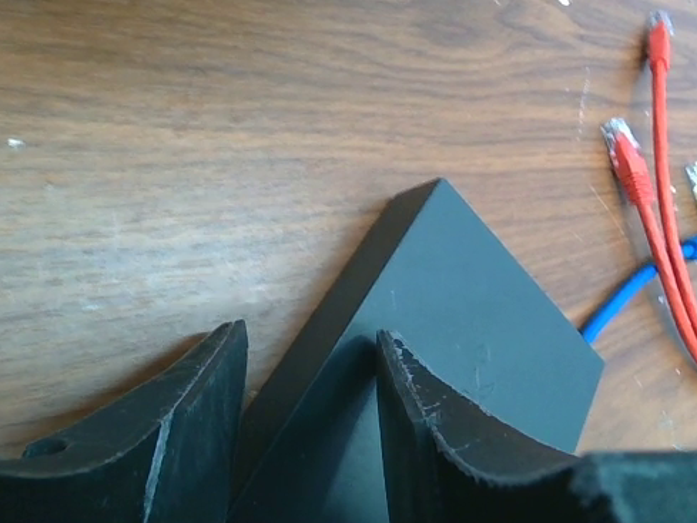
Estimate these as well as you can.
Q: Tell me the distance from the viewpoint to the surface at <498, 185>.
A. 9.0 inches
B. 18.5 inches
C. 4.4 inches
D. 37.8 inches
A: A. 9.0 inches
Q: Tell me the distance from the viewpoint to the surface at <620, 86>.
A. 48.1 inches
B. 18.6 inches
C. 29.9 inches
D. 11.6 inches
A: D. 11.6 inches
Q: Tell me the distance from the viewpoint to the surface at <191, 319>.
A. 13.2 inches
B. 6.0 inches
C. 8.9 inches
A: B. 6.0 inches
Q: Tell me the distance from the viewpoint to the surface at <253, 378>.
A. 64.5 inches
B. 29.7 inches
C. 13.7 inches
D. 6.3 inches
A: D. 6.3 inches
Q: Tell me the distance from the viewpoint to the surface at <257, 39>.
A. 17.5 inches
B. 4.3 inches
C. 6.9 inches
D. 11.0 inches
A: C. 6.9 inches
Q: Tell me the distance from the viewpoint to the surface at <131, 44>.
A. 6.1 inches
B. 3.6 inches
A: A. 6.1 inches
